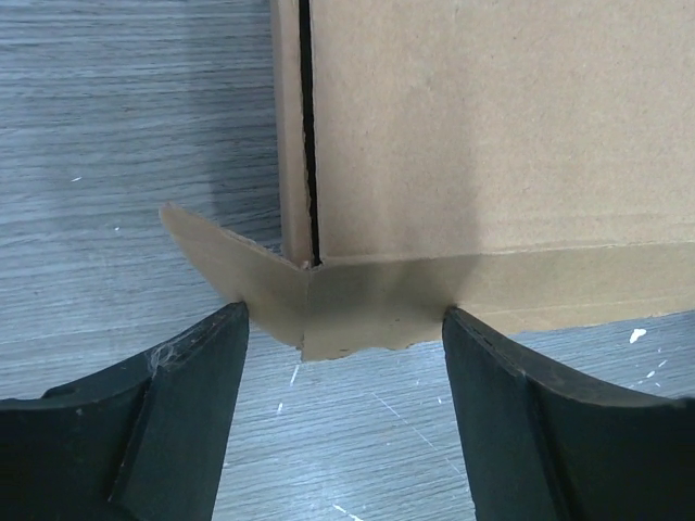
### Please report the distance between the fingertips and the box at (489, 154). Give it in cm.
7.0 cm

